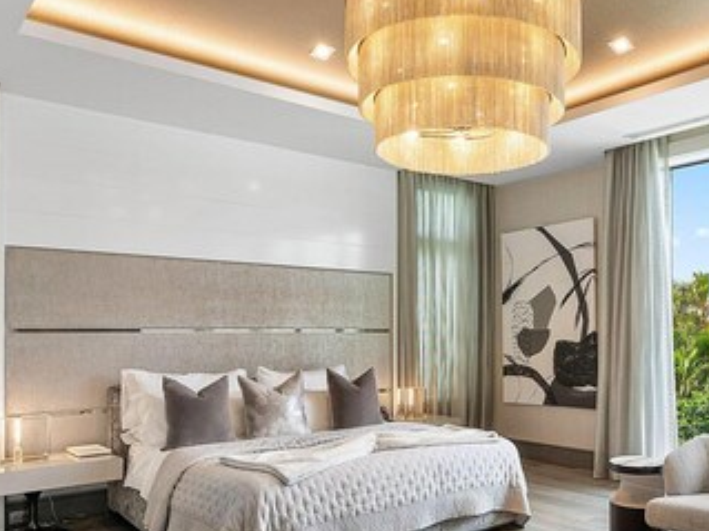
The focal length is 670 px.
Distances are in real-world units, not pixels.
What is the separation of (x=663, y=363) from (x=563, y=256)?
1500 mm

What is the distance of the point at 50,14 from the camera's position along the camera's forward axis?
4.15 metres

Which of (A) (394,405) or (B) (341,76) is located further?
(A) (394,405)

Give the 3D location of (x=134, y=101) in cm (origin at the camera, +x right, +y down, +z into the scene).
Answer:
(-140, -105, 485)

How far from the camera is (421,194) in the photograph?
661 centimetres

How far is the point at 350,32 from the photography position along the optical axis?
2855 mm

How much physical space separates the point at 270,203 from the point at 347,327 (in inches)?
48.9

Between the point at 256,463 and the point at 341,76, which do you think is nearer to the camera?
the point at 256,463

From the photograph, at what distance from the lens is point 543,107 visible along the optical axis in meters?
2.87

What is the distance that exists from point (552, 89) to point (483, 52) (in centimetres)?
35

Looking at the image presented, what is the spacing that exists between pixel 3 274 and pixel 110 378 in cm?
93

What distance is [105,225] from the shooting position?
505cm

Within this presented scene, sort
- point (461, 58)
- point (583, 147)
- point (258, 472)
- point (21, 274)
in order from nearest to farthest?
1. point (461, 58)
2. point (258, 472)
3. point (21, 274)
4. point (583, 147)

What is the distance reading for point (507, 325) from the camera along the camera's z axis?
267 inches

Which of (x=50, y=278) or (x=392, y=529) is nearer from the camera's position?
(x=392, y=529)

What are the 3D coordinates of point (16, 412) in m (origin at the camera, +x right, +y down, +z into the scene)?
(-2.13, 0.97, 4.61)

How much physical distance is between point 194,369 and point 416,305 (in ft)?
7.05

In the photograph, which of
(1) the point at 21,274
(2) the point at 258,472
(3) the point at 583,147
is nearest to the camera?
(2) the point at 258,472

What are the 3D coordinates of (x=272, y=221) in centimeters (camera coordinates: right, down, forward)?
(-63, -34, 573)

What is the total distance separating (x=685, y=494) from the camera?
11.2 feet

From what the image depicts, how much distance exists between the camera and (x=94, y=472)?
4.26 metres

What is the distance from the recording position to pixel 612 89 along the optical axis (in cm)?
483

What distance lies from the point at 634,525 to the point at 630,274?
2.46 meters
